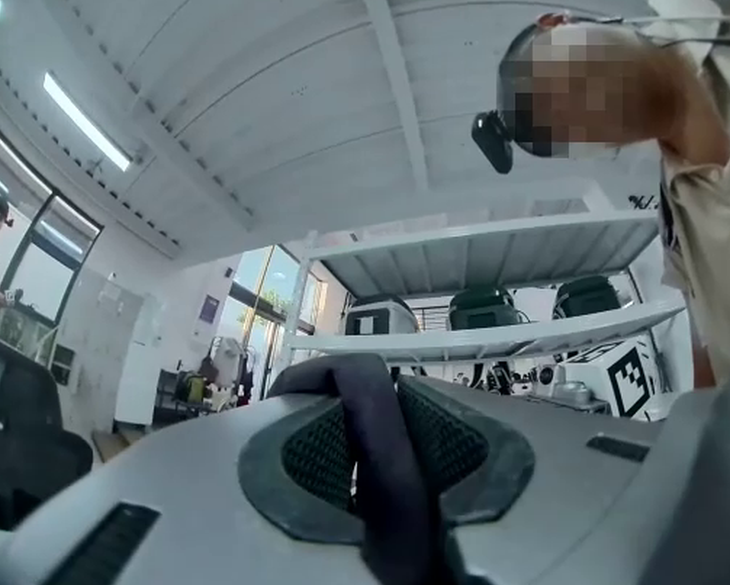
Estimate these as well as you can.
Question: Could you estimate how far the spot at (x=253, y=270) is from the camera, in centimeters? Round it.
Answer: 485 centimeters

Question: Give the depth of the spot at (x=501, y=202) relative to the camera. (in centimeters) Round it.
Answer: 152 centimeters

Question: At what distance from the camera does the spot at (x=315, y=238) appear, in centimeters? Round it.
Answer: 110 centimeters

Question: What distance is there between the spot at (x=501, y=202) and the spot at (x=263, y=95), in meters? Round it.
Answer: 2.00 meters

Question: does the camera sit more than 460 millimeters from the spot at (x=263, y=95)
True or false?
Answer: True

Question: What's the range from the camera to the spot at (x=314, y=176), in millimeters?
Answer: 1800 millimeters

